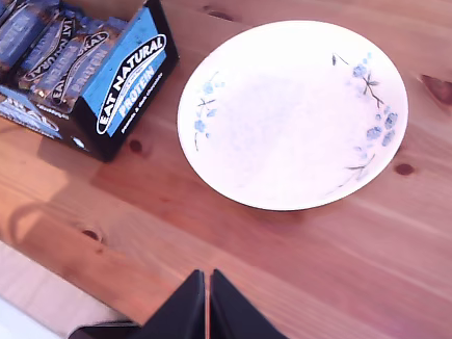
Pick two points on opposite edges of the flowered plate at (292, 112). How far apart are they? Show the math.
Actual span: about 19.1 cm
Edge pixels: (178, 115), (406, 115)
Span in pixels = 406 - 178 = 228 px
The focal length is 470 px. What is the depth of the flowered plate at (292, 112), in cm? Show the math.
Depth = focal length * actual span / span in pixels = 470 * 19.1 / 228 = 39.4 cm
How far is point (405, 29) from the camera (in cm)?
45.9
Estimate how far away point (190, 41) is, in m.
0.510
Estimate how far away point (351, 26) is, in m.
0.475
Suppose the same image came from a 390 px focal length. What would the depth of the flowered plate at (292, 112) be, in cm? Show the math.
Depth = focal length * actual span / span in pixels = 390 * 19.1 / 228 = 32.7 cm
